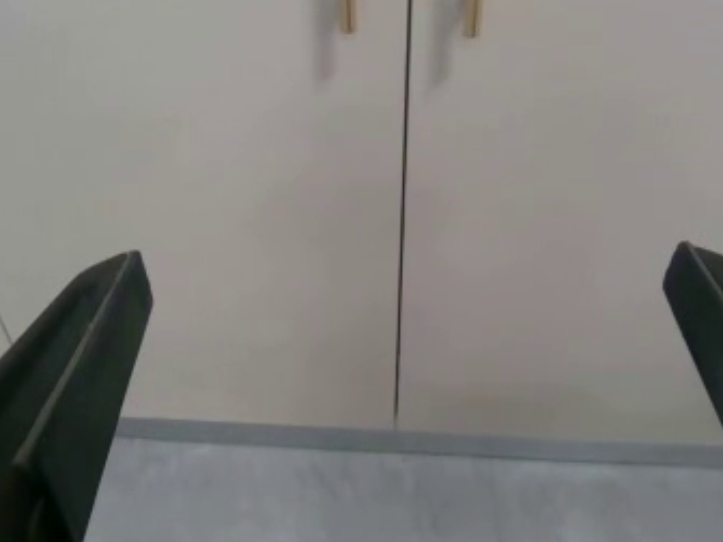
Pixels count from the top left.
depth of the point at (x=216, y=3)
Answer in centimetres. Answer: Maybe 46.7 centimetres.
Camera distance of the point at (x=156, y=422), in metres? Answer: It's roughly 0.865 metres from the lens.
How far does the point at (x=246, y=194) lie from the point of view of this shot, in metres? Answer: Roughly 0.567 metres from the viewpoint.
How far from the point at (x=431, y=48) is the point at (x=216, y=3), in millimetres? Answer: Somewhere around 146 millimetres.
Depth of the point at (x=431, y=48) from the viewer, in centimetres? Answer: It's 48.3 centimetres away.
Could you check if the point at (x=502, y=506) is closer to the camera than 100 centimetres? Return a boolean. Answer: True
